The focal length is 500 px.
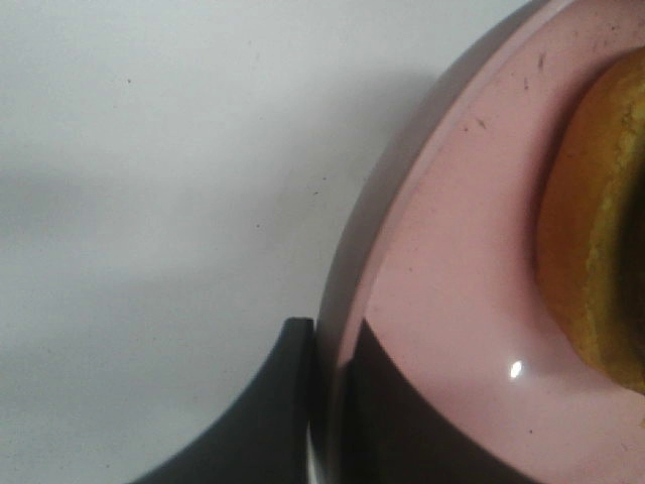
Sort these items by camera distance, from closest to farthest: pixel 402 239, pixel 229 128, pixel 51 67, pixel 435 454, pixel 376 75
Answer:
pixel 435 454, pixel 402 239, pixel 51 67, pixel 229 128, pixel 376 75

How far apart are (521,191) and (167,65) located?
131 mm

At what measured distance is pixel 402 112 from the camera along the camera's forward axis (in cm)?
24.7

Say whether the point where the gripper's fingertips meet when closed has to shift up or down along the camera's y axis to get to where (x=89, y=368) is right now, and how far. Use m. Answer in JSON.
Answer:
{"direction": "down", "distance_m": 0.027}

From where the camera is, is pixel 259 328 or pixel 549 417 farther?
pixel 259 328

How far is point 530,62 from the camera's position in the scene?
0.115m

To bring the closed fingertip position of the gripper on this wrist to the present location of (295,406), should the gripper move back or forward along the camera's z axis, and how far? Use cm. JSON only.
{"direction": "back", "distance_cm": 4.2}

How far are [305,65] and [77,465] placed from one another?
0.192m

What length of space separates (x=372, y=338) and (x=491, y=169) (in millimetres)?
50

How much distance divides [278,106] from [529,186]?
117 mm

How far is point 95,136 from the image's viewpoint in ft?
0.586

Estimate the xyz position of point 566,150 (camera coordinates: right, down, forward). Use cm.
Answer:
(6.0, -1.8, 12.5)

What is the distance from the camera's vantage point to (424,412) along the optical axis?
0.077 metres

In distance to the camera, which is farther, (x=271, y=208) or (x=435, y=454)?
(x=271, y=208)

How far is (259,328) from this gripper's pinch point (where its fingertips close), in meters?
0.124

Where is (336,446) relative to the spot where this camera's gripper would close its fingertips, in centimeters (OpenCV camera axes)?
(0.2, 0.9, -2.9)

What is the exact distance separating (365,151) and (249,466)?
0.193m

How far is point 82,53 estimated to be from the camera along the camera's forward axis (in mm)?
170

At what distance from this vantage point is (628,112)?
0.378 feet

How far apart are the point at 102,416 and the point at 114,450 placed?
0.018 meters

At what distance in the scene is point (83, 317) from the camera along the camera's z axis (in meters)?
0.194

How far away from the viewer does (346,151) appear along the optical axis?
9.28 inches

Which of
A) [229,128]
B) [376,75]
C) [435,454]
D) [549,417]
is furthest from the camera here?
[376,75]

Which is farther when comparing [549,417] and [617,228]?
[549,417]

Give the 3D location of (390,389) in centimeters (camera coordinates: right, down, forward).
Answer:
(1.1, 2.8, 8.3)

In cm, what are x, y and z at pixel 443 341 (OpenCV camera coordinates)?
(3.0, 2.9, 12.3)

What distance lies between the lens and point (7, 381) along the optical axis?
0.186 m
